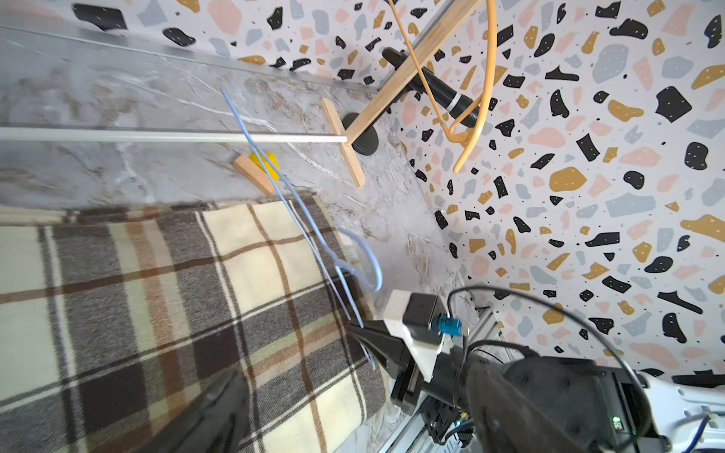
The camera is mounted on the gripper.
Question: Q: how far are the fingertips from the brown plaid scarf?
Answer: 292 mm

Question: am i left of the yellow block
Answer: no

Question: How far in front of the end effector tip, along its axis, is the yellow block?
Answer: 413 mm

